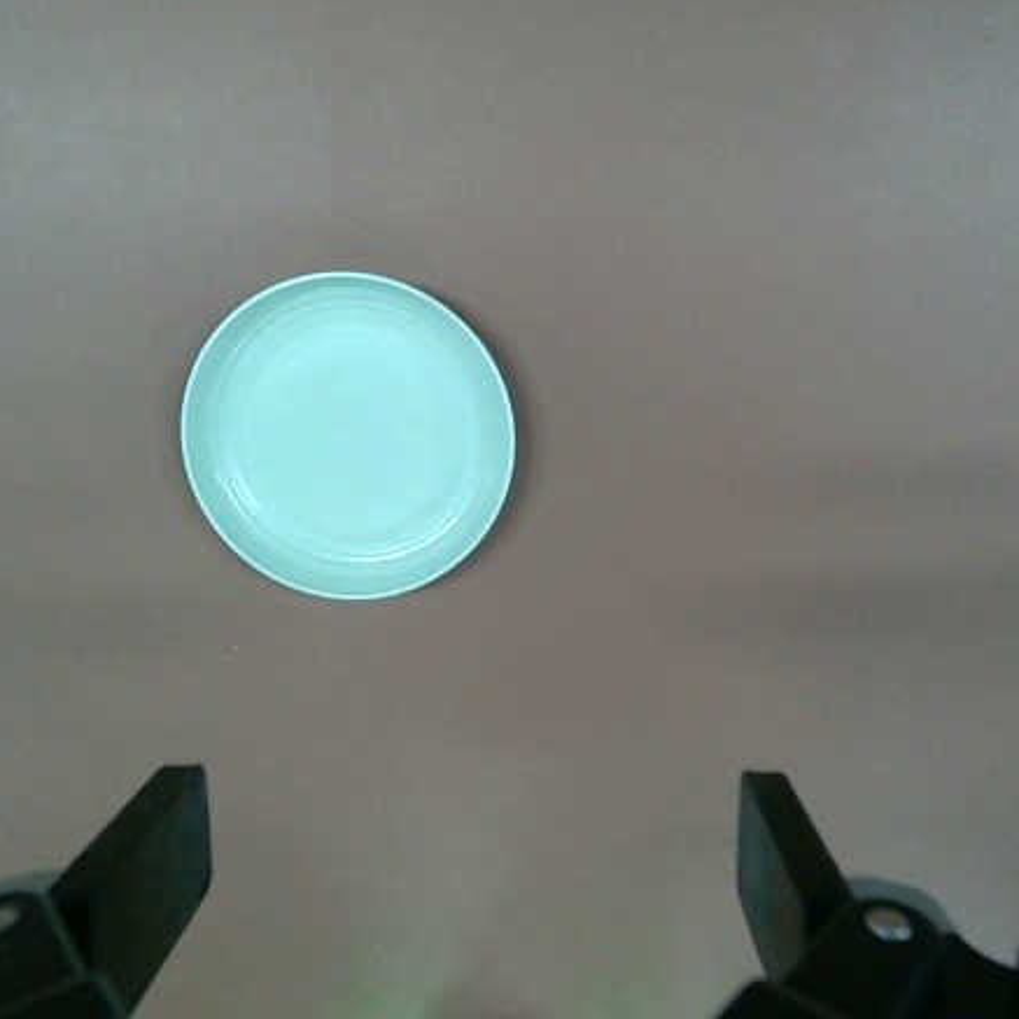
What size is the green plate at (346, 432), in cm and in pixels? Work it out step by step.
Real span ≈ 20.1 cm
Opposite edges: (180, 437), (516, 437)
Apparent span = 516 − 180 = 336 px
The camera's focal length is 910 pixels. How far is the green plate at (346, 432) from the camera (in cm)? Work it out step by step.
Depth = focal length × real span / apparent span = 910 × 20.1 / 336 = 54.4 cm
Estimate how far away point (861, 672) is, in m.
0.59
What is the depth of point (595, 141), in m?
0.52
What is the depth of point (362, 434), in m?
0.56
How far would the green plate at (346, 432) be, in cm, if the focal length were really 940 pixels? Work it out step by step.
Depth = focal length × real span / apparent span = 940 × 20.1 / 336 = 56.2 cm
